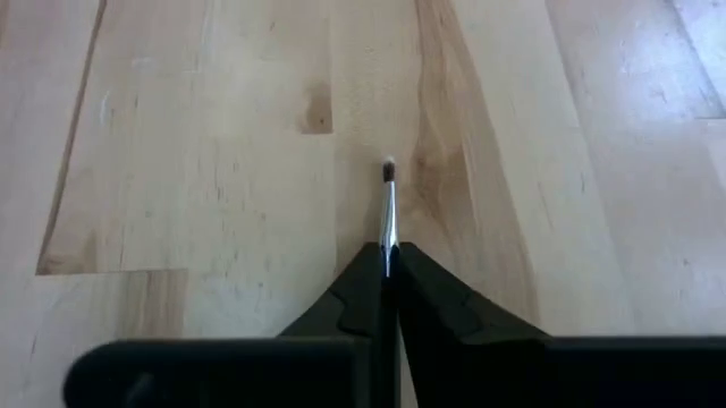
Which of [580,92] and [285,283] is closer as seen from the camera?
[285,283]

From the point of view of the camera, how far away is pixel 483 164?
11.7 cm

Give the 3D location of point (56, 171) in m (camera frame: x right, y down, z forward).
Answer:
(-0.092, -0.009, 0.110)

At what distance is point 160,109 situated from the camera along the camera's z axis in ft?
0.382

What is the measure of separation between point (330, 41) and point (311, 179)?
5.0cm

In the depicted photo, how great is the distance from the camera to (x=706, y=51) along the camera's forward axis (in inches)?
5.18

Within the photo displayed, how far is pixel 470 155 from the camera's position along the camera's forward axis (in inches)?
4.61

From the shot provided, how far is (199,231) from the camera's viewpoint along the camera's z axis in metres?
0.107

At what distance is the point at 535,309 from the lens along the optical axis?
10.6 centimetres

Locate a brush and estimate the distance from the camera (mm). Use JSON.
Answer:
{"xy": [387, 215], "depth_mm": 109}

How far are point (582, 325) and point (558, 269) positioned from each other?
0.017 metres

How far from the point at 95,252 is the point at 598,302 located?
5.77 inches

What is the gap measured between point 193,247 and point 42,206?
1.84 inches

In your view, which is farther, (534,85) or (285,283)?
(534,85)

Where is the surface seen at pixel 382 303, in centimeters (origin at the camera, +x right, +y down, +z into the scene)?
(0.4, 2.1, 7.5)

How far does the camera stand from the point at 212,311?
10.2cm

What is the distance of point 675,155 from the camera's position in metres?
0.121
